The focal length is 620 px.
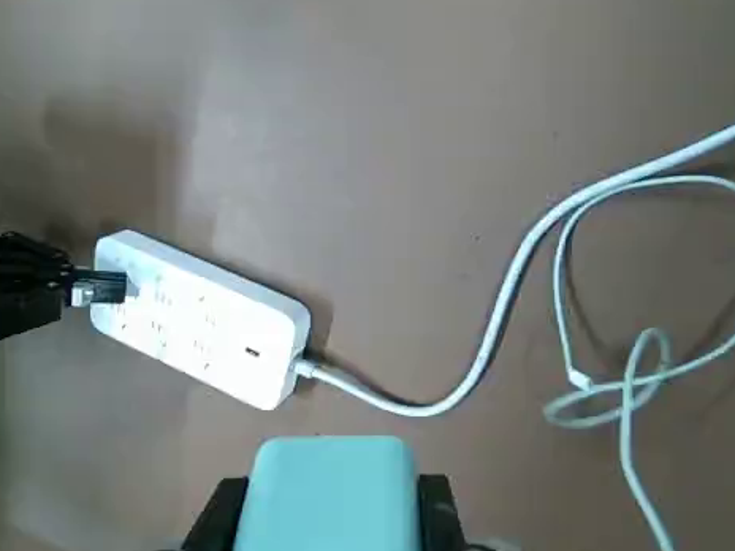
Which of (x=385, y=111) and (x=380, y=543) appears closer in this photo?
(x=380, y=543)

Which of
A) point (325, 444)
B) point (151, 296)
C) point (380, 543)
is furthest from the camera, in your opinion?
point (151, 296)

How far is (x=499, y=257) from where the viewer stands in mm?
407

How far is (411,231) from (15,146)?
352mm

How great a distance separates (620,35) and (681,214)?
110 mm

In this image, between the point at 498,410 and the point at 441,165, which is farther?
the point at 498,410

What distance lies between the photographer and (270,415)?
20.17 inches

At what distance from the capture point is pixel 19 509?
669mm

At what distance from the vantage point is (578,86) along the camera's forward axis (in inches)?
14.24

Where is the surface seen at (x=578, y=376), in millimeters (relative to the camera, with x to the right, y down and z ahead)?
(143, 68, 413)

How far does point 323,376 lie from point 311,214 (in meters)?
0.121

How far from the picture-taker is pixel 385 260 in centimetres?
43.6

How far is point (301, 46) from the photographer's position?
1.350 feet

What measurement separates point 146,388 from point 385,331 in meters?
0.243

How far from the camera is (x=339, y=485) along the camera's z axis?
0.452ft

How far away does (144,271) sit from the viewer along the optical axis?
1.567 ft

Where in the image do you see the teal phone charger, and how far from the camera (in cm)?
[322,523], 12.8 cm

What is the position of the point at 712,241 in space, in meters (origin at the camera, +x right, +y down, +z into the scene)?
(0.205, -0.020, 0.362)
